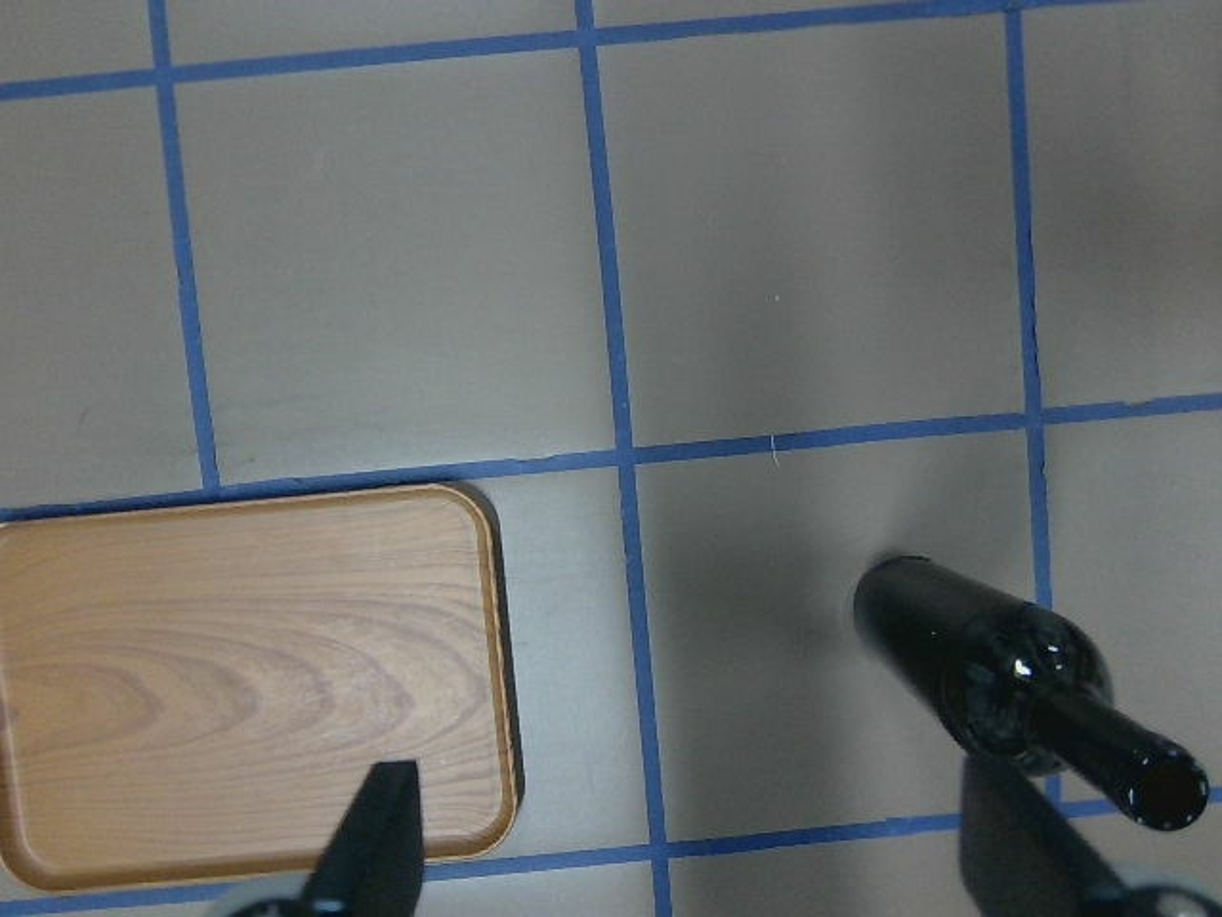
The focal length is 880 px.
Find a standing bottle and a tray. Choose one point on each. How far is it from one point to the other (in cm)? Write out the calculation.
Standing bottle: at (1022, 677), depth ≈ 35.4 cm
Tray: at (251, 677), depth ≈ 52.1 cm
Offset across the image ≈ 38.1 cm
Depth offset = 52.1 - 35.4 = 16.7 cm
Straight-line distance = √(offset across the image² + depth offset²) = √(38.1² + 16.7²) = 41.6 cm
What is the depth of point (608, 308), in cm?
51.3
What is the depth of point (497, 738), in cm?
52.4
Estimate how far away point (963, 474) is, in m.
0.520
